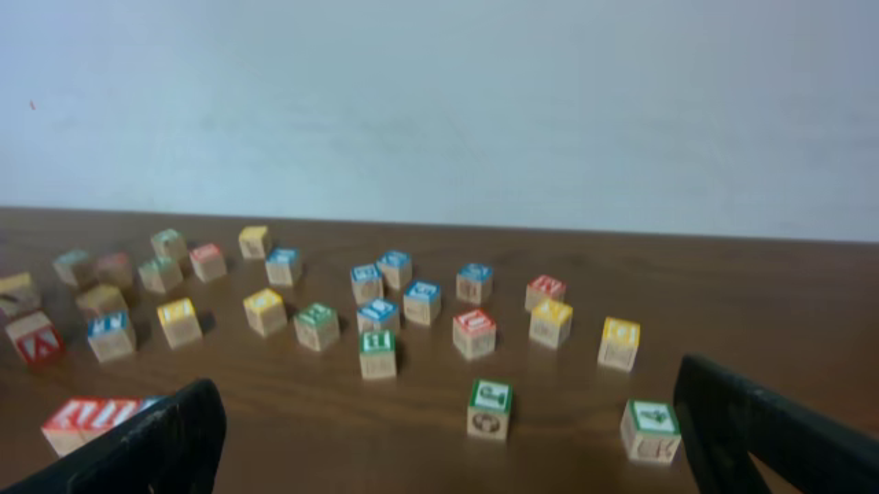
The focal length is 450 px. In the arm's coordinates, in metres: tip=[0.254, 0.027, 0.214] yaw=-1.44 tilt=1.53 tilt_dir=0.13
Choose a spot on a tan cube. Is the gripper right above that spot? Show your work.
Tan cube: at (179, 317)
Going straight down, the gripper lands: below the image
Gap right in the image ≈ -0.251 m
Gap up in the image ≈ 0.276 m
Image right, in the arm's axes = (cos(yaw), sin(yaw)) = (cos(-1.44), sin(-1.44)) = (0.130, -0.991)
Image up, in the arm's axes = (-sin(yaw), cos(yaw)) = (0.991, 0.130)
Move = gap right × image right + gap up × image up = -0.251 × (0.130, -0.991) + 0.276 × (0.991, 0.130) = (0.241, 0.285) m
Target = tip + move = (0.254, 0.027) + (0.241, 0.285) = (0.495, 0.312) m
Length of the move = √(0.241² + 0.285²) = 0.373 m
Lined up (within 0.02 m)? 0.373 ≥ 0.02, so no
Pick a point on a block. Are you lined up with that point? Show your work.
Block: at (648, 426)
Going straight down, the gripper lands: below the image
Gap right in the image ≈ 0.148 m
Gap up in the image ≈ 0.153 m
Image right, in the arm's axes = (cos(yaw), sin(yaw)) = (cos(-1.44), sin(-1.44)) = (0.130, -0.991)
Image up, in the arm's axes = (-sin(yaw), cos(yaw)) = (0.991, 0.130)
Move = gap right × image right + gap up × image up = 0.148 × (0.130, -0.991) + 0.153 × (0.991, 0.130) = (0.171, -0.127) m
Target = tip + move = (0.254, 0.027) + (0.171, -0.127) = (0.425, -0.100) m
Length of the move = √(0.171² + (-0.127)²) = 0.213 m
Lined up (within 0.02 m)? 0.213 ≥ 0.02, so no
